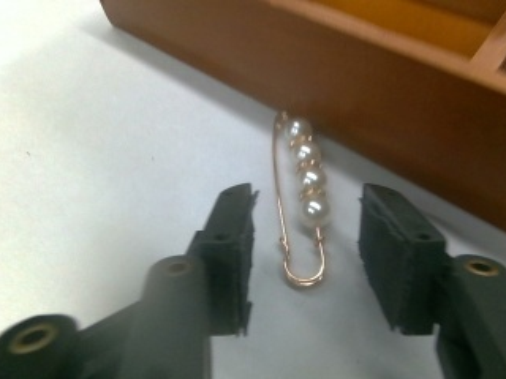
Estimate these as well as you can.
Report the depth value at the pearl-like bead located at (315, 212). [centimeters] Roughly 12.3 cm.
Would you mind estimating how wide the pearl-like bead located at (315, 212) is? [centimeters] About 1.1 cm.
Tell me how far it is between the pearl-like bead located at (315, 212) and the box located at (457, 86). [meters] ~0.059 m
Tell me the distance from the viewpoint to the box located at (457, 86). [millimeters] Roughly 93 mm.
